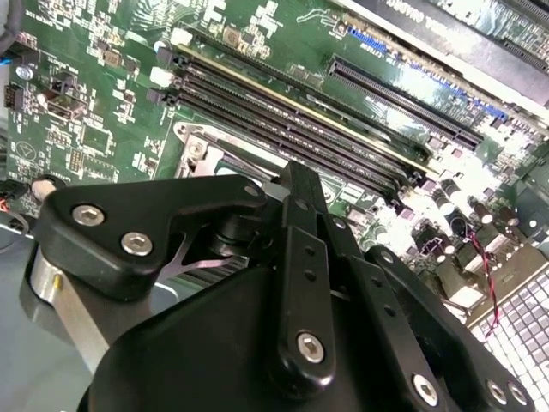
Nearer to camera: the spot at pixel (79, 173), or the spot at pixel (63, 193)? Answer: the spot at pixel (63, 193)
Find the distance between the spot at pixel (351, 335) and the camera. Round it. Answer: I'd say 3 inches.
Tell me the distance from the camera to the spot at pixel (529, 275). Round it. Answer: I'd say 8 inches.
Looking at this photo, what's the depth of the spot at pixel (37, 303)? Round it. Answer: Somewhere near 3 inches.
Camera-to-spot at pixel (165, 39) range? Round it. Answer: 7 inches.
